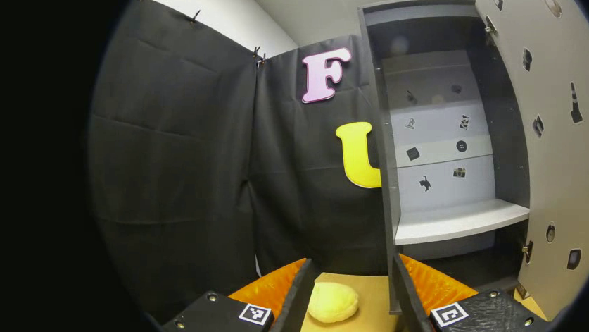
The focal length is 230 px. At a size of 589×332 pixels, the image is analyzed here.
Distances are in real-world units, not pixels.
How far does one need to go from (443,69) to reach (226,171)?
1.059 m

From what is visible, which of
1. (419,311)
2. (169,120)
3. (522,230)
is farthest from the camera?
(169,120)

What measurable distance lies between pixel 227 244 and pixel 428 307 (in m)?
1.067

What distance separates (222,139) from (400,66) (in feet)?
2.883

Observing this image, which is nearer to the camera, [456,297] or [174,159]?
[456,297]

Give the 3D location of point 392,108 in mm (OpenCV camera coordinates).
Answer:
(319, -218, 669)

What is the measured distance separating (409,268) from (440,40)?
74.3 cm

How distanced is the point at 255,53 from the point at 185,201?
1.105 meters

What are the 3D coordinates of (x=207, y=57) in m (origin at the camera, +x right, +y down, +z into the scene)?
(-0.511, -0.629, 1.017)

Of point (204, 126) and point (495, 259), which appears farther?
point (204, 126)

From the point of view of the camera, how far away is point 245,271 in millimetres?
1032

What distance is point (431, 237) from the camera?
36.8 cm

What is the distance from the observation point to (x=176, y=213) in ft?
2.759

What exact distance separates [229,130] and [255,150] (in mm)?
188

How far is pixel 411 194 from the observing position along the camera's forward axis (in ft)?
2.140

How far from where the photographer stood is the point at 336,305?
517 mm

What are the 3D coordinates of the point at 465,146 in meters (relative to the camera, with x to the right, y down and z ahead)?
(0.538, -0.064, 0.559)

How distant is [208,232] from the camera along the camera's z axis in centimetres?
94.2

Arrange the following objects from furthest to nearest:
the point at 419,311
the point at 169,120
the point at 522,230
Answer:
the point at 169,120 → the point at 522,230 → the point at 419,311

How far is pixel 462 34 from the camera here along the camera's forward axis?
16.33 inches

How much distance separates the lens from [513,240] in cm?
36.8

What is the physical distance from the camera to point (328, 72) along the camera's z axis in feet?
3.321

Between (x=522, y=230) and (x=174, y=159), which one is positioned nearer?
(x=522, y=230)
